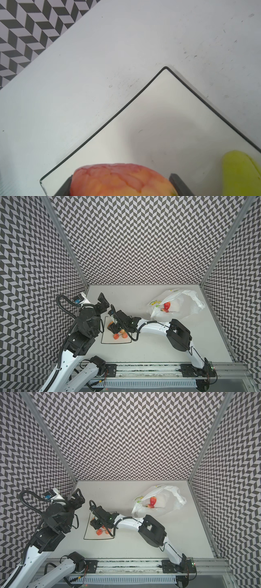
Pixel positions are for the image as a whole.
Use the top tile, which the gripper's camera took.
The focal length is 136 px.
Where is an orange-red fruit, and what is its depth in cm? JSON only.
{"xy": [121, 190], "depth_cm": 6.5}
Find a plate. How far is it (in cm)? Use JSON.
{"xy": [173, 114], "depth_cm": 17.5}
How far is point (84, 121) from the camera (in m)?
0.212
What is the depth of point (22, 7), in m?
0.280
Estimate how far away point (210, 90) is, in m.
0.172
